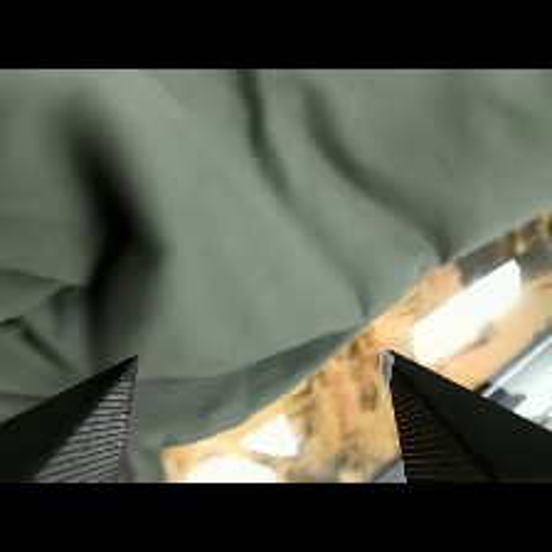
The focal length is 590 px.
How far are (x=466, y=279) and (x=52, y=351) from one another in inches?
13.68

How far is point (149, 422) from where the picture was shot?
0.323 m

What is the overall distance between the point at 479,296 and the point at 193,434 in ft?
0.955

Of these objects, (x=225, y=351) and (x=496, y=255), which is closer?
(x=225, y=351)

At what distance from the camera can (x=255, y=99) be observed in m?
0.309

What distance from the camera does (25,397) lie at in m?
0.276

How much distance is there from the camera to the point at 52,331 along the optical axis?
0.894 ft

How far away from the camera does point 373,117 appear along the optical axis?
14.27 inches

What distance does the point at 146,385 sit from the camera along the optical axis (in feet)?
1.034

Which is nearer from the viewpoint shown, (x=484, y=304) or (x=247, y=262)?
(x=247, y=262)

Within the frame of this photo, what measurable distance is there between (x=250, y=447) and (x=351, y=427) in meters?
0.094

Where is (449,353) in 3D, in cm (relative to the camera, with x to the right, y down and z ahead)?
(16.2, 5.7, 50.0)

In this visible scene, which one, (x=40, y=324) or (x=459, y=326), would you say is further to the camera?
(x=459, y=326)

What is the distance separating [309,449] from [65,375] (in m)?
0.195

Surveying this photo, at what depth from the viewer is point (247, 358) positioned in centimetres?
33.1

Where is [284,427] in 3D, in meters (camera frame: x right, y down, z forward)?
(0.018, 0.094, 0.392)

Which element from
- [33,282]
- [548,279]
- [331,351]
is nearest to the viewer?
[33,282]

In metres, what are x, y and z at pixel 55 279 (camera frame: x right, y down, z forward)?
(-0.089, -0.003, 0.262)

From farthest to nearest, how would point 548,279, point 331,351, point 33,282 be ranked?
point 548,279
point 331,351
point 33,282

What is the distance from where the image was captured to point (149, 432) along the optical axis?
1.070ft

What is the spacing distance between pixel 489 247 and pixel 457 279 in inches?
1.87

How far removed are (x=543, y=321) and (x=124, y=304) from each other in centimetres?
46.4

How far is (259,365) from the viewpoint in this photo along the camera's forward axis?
36.2 cm
